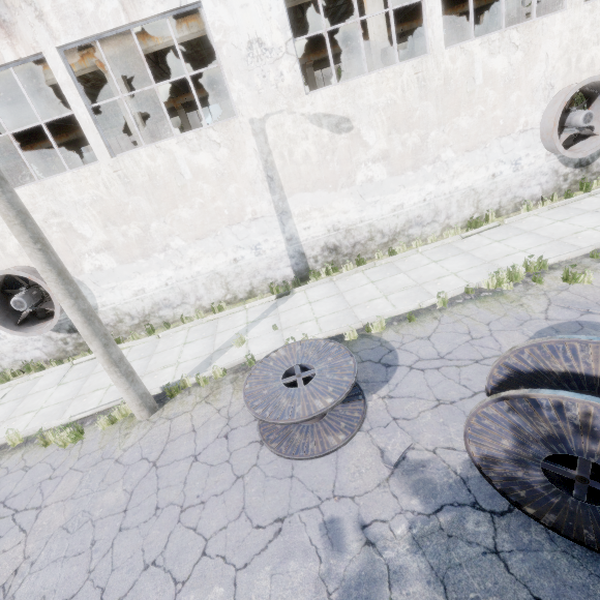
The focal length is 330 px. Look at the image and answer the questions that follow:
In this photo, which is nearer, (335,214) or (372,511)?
(372,511)

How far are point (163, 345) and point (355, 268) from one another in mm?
6603

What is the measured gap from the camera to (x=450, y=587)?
3.58 meters

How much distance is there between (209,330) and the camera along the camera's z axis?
10345 mm

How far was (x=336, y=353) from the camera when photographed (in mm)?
6126

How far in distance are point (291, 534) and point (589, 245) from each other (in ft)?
31.6

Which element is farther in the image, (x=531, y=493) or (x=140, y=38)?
(x=140, y=38)

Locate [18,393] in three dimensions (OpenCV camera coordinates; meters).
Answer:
(-8.79, 2.91, 10.27)

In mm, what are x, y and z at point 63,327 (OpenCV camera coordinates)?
(-7923, 909, 11020)

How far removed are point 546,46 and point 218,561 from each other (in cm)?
1455

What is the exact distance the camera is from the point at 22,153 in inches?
352

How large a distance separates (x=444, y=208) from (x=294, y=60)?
21.3 feet

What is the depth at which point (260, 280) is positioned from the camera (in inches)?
446

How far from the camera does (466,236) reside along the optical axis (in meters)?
10.8

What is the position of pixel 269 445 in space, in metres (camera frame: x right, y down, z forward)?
(-0.53, 2.52, 5.78)

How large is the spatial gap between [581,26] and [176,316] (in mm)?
15103

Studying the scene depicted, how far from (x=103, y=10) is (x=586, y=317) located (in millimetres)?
12625

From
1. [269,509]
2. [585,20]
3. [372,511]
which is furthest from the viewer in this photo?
[585,20]

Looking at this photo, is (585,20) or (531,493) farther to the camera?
(585,20)

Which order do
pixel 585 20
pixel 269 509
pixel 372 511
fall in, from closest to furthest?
pixel 372 511 < pixel 269 509 < pixel 585 20

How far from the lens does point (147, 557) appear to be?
15.6 ft

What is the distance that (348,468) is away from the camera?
16.7ft

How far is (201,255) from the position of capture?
35.0 feet
